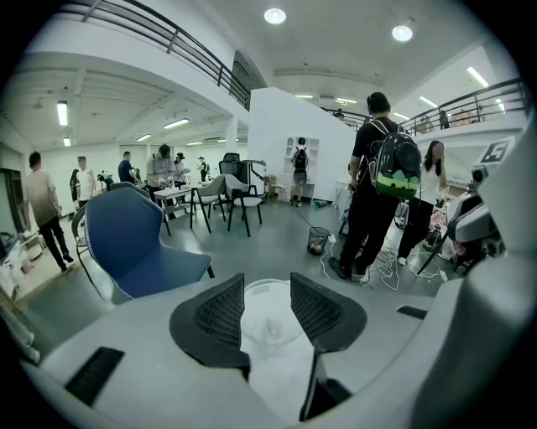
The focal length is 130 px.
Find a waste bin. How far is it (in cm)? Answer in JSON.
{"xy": [320, 235], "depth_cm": 150.2}
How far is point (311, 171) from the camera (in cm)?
400.1
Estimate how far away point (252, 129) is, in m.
4.12
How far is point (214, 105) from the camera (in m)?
2.55
